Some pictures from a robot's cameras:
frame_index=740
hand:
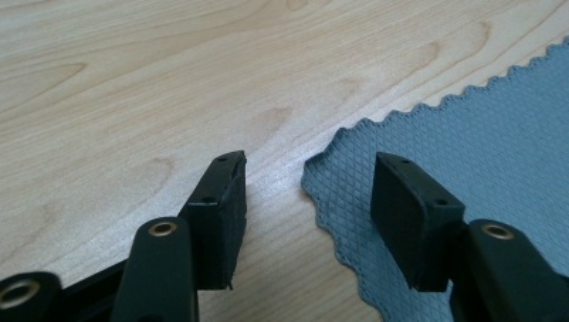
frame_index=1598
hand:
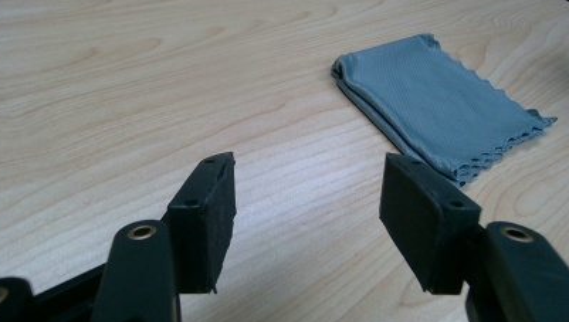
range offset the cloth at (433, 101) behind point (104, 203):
8 cm
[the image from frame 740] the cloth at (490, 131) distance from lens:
13 cm
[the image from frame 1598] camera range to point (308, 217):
15 cm
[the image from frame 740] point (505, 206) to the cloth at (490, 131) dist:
3 cm
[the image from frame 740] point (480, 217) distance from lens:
11 cm
